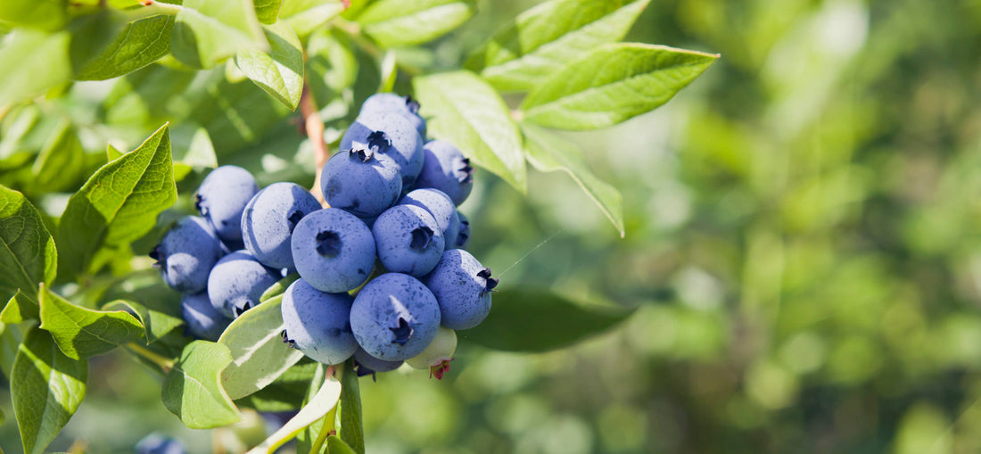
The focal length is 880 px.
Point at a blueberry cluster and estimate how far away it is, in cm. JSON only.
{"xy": [342, 249], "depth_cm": 14.1}
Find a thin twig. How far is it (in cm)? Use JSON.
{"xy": [314, 139], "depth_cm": 17.3}
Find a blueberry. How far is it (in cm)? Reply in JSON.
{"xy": [317, 323], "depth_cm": 14.5}
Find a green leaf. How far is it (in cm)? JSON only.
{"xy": [614, 85], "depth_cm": 18.0}
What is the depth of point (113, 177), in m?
0.159
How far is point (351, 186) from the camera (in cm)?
14.8
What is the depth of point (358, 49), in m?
0.205
